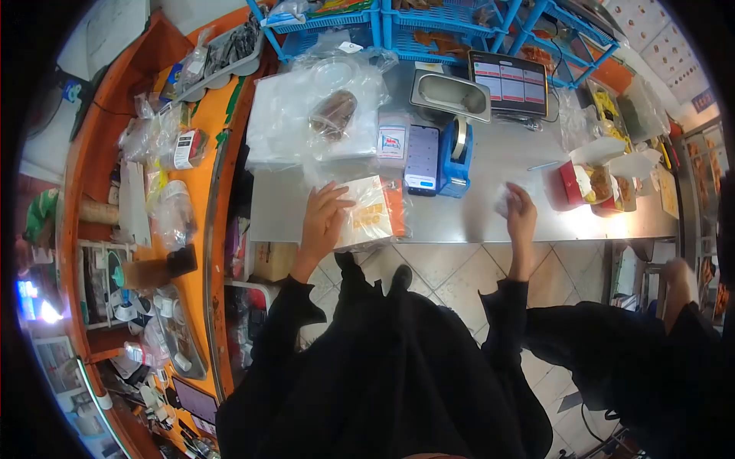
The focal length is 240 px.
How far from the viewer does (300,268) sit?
1.178 ft

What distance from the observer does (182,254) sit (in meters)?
0.754

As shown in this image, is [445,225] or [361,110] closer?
[361,110]

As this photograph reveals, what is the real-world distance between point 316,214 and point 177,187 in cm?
49.7

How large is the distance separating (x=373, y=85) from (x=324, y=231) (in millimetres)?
383

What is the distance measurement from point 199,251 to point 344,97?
55.4cm

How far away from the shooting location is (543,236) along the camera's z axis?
512 mm

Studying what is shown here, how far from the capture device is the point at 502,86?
0.463 meters

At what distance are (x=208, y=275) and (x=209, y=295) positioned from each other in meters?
0.059

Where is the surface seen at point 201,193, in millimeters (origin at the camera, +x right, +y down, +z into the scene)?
(-493, -104, 526)

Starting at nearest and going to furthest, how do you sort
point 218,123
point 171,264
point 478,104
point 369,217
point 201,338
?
point 369,217, point 478,104, point 201,338, point 218,123, point 171,264

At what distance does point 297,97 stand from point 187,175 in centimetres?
41.3

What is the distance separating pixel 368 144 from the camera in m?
0.482

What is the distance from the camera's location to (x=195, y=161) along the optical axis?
1.679 ft

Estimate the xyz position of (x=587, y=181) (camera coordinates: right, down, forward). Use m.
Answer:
(0.568, -0.131, 0.431)

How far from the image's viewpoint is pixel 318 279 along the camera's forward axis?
1.296 m

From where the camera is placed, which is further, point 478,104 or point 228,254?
point 228,254

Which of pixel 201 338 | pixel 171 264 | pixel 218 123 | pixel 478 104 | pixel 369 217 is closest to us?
pixel 369 217

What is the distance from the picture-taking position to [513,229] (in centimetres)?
34.3

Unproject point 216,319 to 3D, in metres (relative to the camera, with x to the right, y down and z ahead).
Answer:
(-0.473, 0.263, 0.545)

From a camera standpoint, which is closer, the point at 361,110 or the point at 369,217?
the point at 369,217

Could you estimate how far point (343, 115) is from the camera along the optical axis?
1.401 ft

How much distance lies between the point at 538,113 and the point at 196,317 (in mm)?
1136
